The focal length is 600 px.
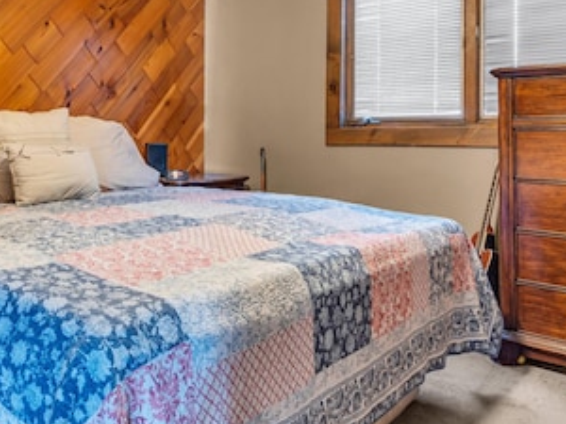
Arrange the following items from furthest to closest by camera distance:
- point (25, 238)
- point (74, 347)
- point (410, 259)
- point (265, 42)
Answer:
point (265, 42) > point (410, 259) > point (25, 238) > point (74, 347)

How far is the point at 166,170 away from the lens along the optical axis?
12.2 ft

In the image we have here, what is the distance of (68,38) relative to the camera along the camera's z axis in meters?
3.20

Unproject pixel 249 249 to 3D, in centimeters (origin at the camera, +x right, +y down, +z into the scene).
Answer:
(-9, 9, 160)

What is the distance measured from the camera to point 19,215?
78.5 inches

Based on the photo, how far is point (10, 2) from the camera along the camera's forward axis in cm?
287

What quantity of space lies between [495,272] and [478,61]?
1103mm

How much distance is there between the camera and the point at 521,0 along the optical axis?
3253mm

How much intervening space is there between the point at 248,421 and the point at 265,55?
3.07 m

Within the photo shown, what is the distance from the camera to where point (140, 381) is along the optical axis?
1.00 m

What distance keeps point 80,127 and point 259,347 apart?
2.04 meters

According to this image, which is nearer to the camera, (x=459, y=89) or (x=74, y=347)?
(x=74, y=347)

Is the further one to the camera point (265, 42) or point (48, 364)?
point (265, 42)

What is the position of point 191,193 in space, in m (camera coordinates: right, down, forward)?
(-0.44, -0.09, 2.86)

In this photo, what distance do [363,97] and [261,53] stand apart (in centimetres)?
74

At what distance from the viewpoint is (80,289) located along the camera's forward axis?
1159mm

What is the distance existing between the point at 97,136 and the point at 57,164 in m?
0.60

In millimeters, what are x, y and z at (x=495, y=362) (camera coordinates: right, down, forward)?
(854, 611, 2832)

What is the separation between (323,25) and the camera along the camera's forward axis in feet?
12.2

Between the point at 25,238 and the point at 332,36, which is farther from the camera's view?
the point at 332,36

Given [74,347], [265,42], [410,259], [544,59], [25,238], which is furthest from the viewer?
[265,42]

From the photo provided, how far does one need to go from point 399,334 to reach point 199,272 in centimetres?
73

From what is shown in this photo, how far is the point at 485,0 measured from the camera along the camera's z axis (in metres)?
3.33
